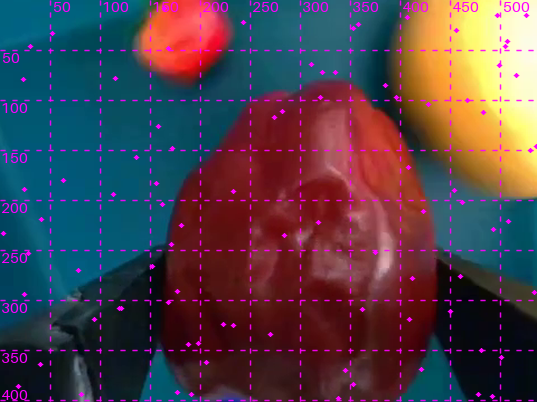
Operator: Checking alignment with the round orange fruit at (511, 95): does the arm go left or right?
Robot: right
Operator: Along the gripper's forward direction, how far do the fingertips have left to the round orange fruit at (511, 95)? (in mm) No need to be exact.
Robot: 7 mm
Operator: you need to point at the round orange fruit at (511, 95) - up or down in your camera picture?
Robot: up
